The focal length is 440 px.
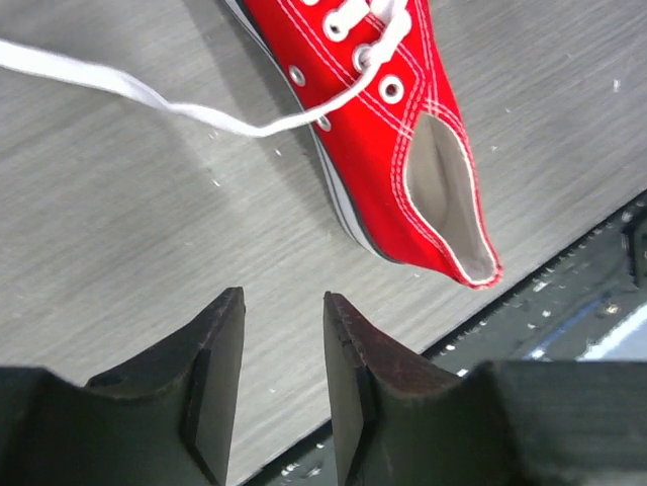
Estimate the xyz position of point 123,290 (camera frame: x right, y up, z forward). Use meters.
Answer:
(-0.097, -0.023, 0.204)

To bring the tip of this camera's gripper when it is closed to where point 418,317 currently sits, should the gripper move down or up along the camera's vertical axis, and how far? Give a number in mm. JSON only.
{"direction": "down", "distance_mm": 31}

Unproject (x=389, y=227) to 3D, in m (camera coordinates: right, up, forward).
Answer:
(0.030, 0.007, 0.205)

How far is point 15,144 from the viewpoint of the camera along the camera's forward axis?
16.7 cm

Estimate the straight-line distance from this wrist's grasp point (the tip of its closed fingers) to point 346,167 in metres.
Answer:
0.073

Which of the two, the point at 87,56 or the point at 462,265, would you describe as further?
the point at 462,265

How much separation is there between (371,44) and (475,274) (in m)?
0.110

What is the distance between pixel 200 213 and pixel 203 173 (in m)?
0.019

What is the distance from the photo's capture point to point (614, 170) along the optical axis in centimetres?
34.5

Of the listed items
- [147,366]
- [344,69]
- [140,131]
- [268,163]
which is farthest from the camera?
[268,163]

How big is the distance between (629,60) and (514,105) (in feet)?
0.346

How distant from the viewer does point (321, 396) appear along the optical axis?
0.924 ft

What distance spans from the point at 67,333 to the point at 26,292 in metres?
0.027

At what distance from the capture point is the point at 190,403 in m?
0.071

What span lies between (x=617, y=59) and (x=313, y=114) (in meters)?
0.259

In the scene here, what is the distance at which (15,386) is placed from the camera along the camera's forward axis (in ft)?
0.104

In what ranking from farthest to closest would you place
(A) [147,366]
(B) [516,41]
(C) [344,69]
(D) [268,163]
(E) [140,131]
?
1. (B) [516,41]
2. (D) [268,163]
3. (E) [140,131]
4. (C) [344,69]
5. (A) [147,366]

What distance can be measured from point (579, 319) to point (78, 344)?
376 mm

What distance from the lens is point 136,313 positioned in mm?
210

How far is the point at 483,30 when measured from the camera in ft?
0.833

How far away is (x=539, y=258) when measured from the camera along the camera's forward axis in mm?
337

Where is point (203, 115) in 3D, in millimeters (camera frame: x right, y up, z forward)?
(-54, 56, 191)

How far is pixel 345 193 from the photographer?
215 millimetres

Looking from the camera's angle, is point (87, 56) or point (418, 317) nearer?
point (87, 56)

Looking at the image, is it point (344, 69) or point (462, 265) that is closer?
point (344, 69)

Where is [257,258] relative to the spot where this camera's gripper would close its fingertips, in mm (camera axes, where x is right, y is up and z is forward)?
(-21, 10, 83)

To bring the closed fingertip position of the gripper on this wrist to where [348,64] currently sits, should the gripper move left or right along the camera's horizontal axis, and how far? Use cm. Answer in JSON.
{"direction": "right", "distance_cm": 2.4}
